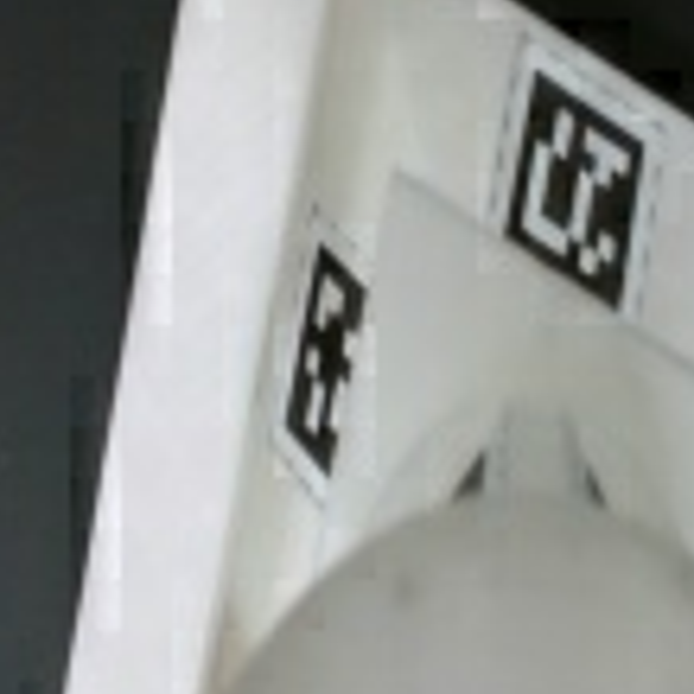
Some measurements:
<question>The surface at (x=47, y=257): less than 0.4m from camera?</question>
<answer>yes</answer>
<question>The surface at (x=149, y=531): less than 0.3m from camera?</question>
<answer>yes</answer>
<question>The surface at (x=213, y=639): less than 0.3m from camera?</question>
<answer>yes</answer>
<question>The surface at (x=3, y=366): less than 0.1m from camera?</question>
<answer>no</answer>
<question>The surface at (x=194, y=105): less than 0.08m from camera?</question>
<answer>no</answer>
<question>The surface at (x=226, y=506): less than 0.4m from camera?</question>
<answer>yes</answer>
